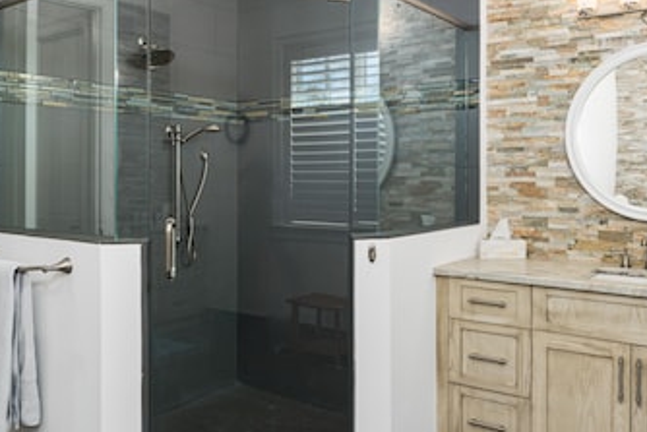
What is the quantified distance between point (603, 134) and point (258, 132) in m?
1.60

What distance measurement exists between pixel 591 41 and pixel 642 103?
38 centimetres

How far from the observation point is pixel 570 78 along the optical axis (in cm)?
270

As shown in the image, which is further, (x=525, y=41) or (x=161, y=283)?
(x=525, y=41)

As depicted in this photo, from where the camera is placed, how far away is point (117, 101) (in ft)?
7.54

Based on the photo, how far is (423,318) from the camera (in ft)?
8.40

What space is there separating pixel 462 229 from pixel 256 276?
1.00m

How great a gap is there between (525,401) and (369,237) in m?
0.95

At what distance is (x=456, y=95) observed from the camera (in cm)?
293

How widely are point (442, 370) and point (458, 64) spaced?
4.96ft

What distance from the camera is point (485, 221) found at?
3.00 m

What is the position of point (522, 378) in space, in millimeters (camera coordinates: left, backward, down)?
(-834, -2417, 676)

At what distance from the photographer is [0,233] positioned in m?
2.69

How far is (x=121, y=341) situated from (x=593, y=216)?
2092 mm

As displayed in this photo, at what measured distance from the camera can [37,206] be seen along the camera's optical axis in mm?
2594

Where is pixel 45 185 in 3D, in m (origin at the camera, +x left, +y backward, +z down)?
(1.14, -2.59, -0.14)

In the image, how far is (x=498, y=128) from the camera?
2.95 metres

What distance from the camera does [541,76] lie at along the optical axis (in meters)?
2.79

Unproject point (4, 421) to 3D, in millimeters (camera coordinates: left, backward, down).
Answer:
(1192, -2446, 772)

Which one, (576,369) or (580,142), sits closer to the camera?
(576,369)
